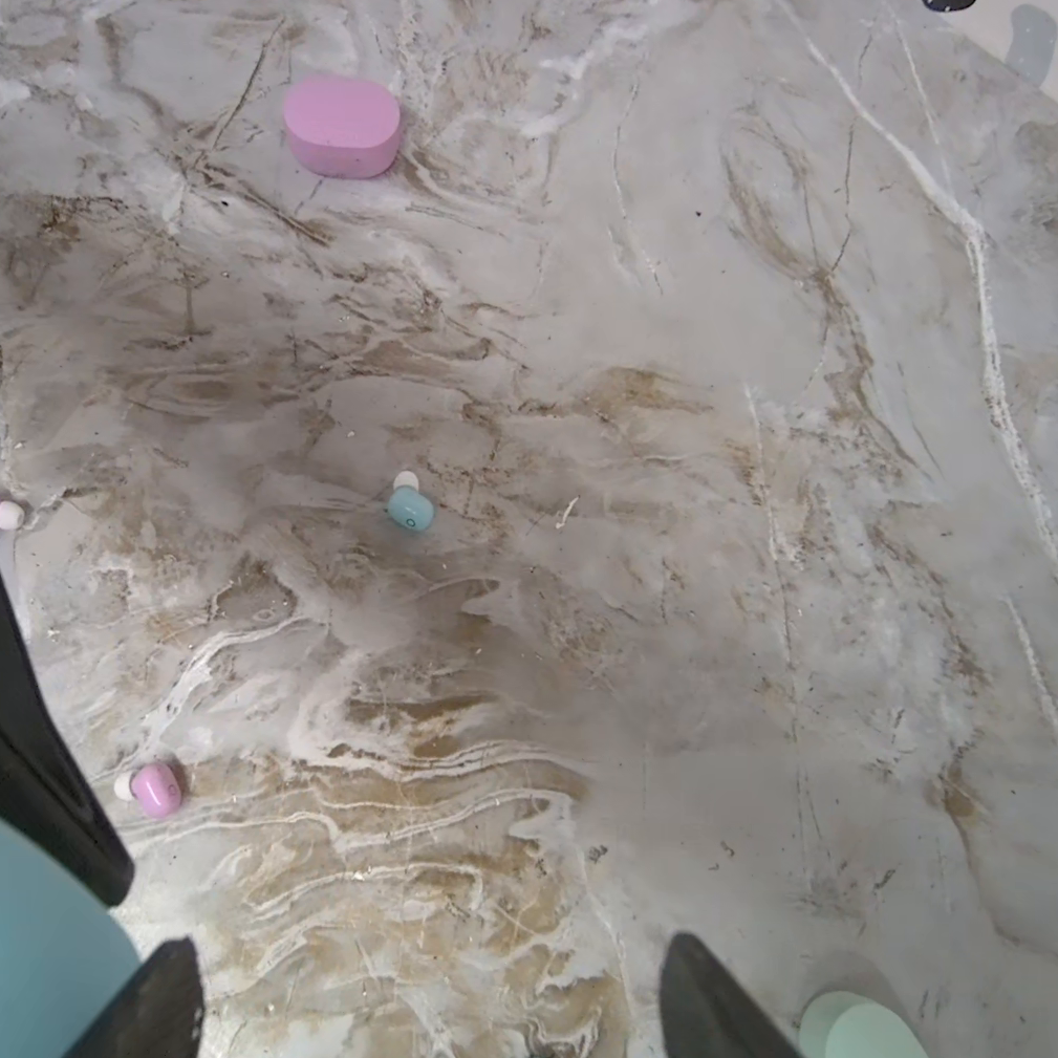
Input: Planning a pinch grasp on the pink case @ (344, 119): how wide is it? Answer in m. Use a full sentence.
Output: The pink case @ (344, 119) measures 0.057 m across.
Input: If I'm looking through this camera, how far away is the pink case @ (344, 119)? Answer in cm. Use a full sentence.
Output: The pink case @ (344, 119) sits 35.6 cm from the camera.
